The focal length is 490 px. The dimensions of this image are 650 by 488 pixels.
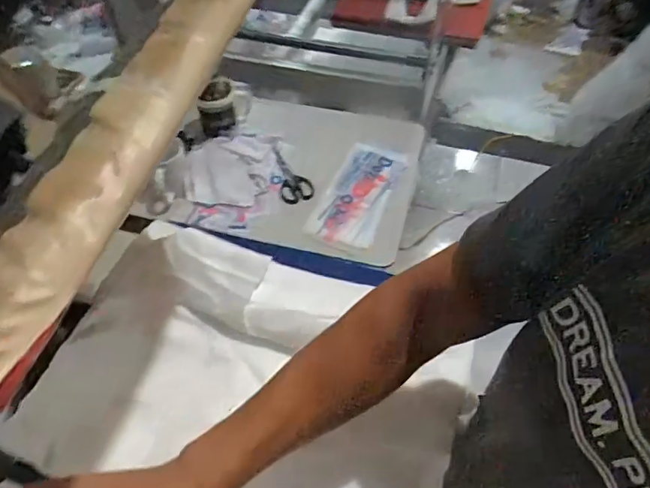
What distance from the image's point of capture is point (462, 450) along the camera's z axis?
500 millimetres

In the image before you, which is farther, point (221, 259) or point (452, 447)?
point (221, 259)

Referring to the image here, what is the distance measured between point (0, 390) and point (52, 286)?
0.040 meters

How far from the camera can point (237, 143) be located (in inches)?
39.28

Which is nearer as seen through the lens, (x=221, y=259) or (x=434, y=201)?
(x=221, y=259)

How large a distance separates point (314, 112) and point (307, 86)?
266 millimetres

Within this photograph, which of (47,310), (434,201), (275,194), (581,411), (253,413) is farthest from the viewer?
(434,201)

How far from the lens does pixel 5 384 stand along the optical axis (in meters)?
0.173

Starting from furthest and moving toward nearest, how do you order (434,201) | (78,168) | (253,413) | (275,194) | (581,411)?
1. (434,201)
2. (275,194)
3. (253,413)
4. (581,411)
5. (78,168)

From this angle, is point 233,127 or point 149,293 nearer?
point 149,293

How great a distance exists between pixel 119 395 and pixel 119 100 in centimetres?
39.5

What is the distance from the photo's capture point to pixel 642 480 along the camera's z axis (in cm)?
24.6

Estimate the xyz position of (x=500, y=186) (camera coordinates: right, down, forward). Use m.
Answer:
(0.662, -0.217, 1.850)

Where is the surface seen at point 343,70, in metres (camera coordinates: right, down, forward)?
(0.047, -0.438, 1.240)

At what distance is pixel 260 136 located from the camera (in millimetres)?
1023

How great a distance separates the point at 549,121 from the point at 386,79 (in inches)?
58.98

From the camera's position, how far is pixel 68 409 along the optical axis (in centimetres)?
51.2

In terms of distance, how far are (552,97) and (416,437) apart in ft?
7.015

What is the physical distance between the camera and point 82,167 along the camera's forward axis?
0.738 ft

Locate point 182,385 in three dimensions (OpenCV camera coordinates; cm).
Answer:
(-16.3, 16.2, 55.9)

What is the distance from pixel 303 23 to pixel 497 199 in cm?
93.8

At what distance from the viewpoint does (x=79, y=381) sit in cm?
53.2

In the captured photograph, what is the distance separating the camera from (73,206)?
20.9cm
